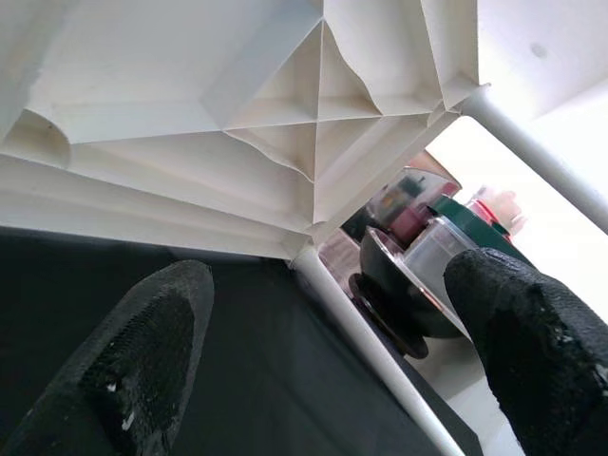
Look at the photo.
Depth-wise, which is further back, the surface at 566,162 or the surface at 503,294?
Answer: the surface at 566,162
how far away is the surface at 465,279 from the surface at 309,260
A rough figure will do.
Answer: 0.46 m
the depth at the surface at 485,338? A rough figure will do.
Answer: 0.08 m
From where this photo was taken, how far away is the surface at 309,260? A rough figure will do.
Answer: 0.56 m
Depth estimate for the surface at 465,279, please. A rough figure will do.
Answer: 0.09 m
